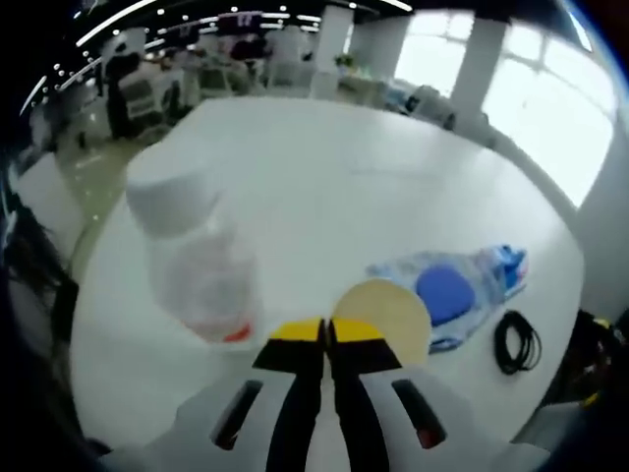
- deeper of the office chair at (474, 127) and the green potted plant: The green potted plant.
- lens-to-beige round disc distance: 11.3 centimetres.
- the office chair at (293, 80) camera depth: 175.0 centimetres.
